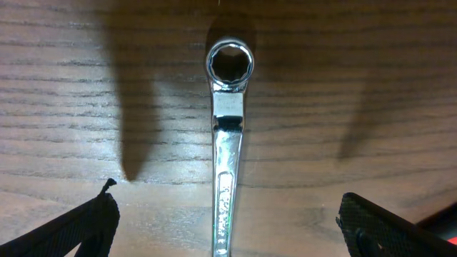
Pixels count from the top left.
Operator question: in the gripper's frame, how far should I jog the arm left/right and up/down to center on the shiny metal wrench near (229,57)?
0.1 cm to the right, then 6.0 cm up.
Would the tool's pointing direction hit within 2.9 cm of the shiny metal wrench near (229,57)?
No.
